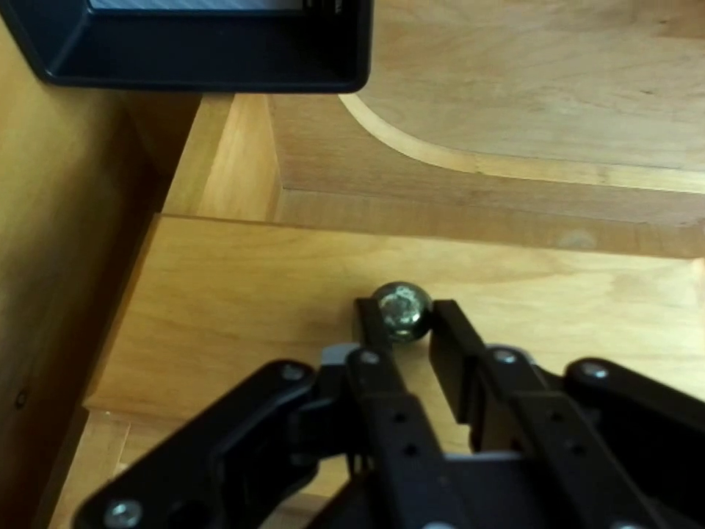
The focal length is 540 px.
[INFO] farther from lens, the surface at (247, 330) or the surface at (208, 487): the surface at (247, 330)
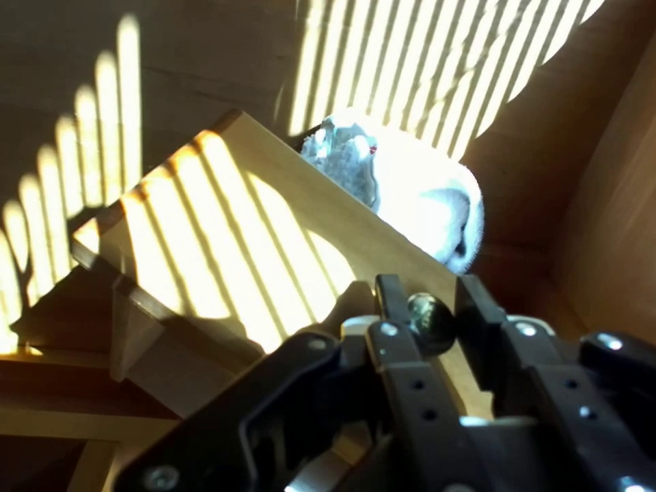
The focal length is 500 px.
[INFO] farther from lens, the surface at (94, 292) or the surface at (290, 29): the surface at (94, 292)
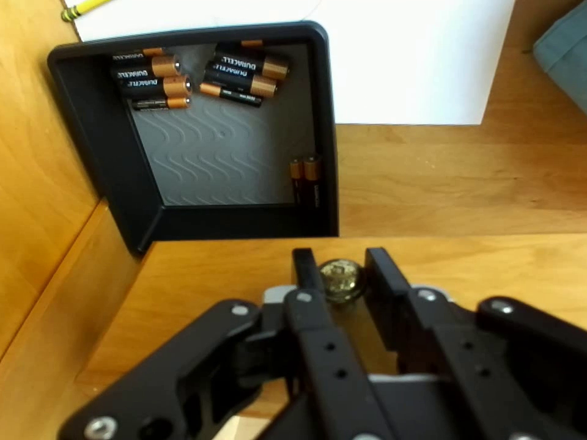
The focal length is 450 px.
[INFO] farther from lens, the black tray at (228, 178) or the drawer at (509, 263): the black tray
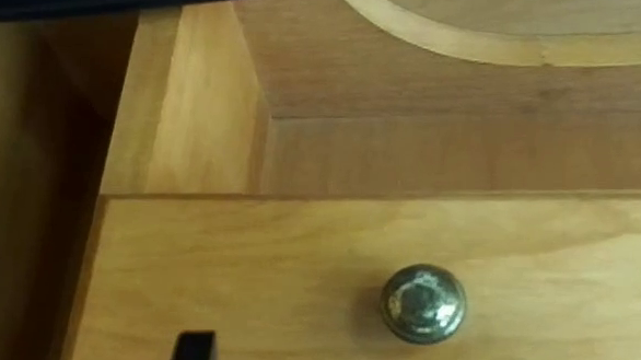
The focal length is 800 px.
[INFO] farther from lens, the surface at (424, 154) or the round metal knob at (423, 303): the surface at (424, 154)
